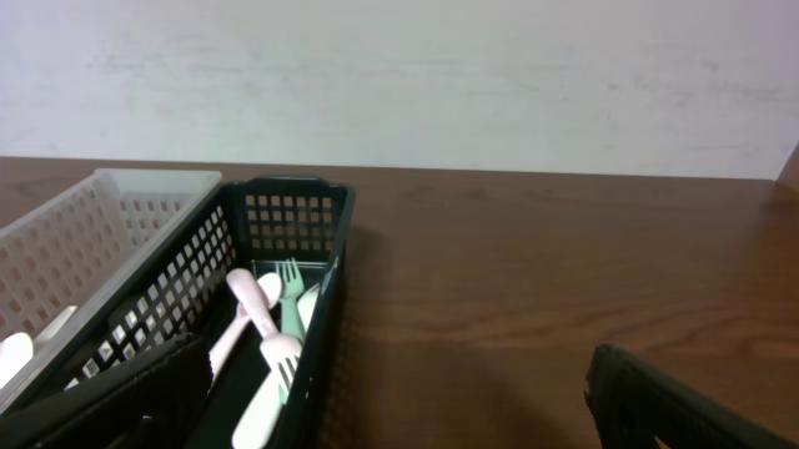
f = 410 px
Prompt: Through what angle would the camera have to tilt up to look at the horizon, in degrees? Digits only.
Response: 31

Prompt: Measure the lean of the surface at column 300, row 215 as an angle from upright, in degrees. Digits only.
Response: 2

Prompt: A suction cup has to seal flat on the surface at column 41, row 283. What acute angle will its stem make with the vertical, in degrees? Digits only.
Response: 87

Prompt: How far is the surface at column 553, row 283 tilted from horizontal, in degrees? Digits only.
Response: 0

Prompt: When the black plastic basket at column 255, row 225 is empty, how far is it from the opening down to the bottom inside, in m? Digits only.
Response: 0.083

